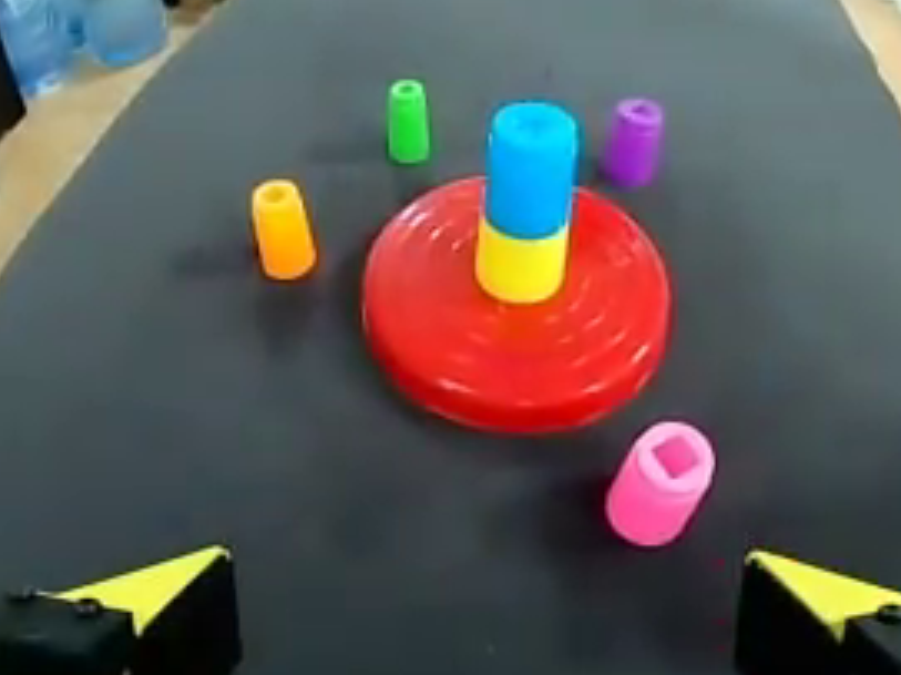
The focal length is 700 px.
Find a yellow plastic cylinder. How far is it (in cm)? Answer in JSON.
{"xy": [513, 267], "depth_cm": 34.6}
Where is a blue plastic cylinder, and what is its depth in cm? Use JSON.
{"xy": [530, 174], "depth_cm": 30.5}
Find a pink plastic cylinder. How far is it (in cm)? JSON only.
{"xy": [663, 477], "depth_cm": 27.3}
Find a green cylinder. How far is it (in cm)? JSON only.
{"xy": [403, 101], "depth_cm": 44.1}
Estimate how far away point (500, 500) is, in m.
0.321
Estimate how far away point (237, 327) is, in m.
0.379
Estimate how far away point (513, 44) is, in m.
0.592
